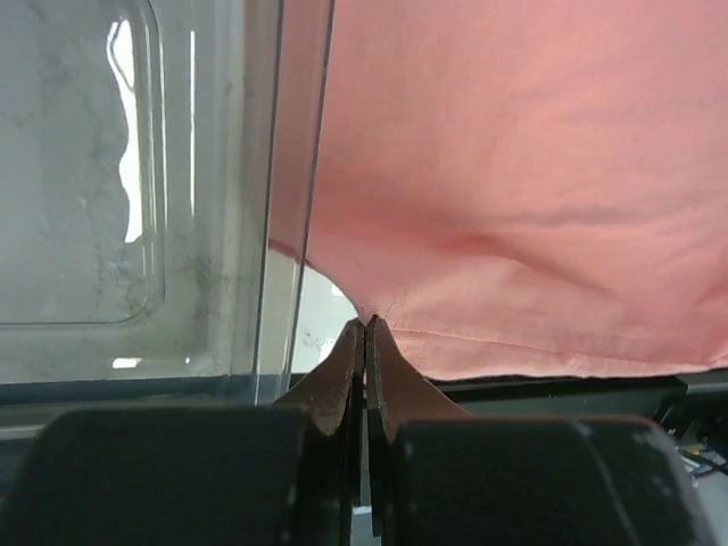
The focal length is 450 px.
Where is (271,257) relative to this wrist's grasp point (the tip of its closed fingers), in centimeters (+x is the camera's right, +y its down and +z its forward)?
(-5.7, -2.9, 11.3)

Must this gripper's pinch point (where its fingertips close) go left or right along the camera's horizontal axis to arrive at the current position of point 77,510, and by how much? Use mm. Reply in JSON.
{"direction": "left", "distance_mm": 18}

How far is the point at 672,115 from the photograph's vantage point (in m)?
0.29

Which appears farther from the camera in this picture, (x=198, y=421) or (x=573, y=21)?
(x=573, y=21)

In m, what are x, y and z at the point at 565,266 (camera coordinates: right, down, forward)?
(0.144, -0.006, 0.328)

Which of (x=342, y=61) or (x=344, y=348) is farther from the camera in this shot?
(x=342, y=61)

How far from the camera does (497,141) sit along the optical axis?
0.870 feet

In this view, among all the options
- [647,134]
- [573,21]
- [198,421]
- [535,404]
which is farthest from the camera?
[535,404]

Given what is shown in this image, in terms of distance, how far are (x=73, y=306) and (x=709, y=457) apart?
65.7cm

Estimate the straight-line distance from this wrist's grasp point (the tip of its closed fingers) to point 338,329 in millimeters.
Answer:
154

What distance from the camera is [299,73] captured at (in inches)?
8.60

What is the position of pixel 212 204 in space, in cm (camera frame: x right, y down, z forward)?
(-8.5, -3.8, 23.8)

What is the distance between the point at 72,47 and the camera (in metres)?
0.19

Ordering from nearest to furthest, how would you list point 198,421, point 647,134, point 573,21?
point 198,421 → point 573,21 → point 647,134

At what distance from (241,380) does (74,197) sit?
0.15 metres

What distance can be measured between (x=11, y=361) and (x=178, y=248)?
11.6 cm

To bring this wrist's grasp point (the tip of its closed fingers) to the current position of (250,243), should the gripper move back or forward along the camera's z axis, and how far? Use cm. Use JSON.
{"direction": "forward", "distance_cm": 10.5}

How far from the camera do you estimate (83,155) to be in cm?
21.1

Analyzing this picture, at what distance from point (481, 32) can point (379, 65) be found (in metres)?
0.06

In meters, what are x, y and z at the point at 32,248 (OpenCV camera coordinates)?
(-0.172, -0.013, 0.224)

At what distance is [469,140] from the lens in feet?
0.85

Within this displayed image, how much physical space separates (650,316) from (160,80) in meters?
0.40

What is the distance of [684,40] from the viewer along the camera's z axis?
26.6 cm

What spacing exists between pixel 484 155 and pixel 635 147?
112 millimetres

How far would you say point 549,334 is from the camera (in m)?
0.34

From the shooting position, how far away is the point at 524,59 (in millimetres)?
246

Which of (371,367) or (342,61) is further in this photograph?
(342,61)
